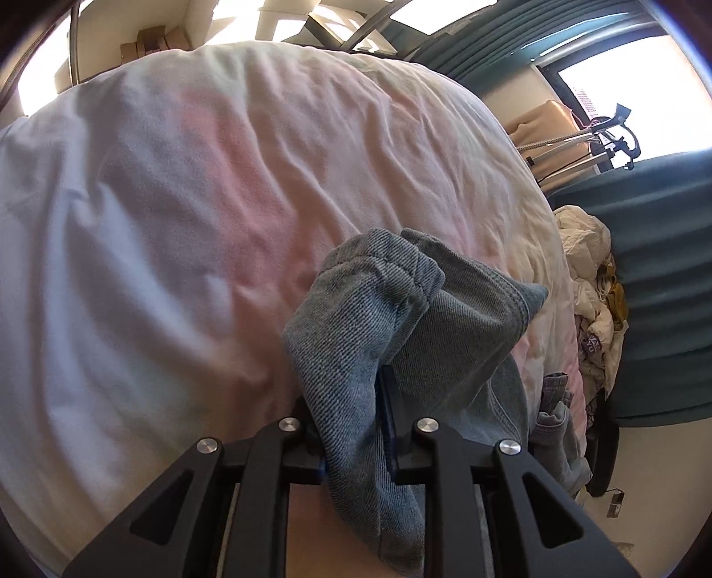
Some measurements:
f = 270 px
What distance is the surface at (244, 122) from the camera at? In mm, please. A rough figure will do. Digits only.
124
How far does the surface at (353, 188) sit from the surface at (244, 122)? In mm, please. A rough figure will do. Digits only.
85
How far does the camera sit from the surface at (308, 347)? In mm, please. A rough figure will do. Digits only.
93
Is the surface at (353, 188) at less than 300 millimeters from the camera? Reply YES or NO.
YES
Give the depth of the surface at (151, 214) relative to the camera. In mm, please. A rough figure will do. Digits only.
96
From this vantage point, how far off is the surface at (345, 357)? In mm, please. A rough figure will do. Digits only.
91
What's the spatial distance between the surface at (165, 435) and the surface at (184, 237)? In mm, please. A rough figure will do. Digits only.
93
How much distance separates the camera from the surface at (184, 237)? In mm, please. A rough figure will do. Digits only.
107
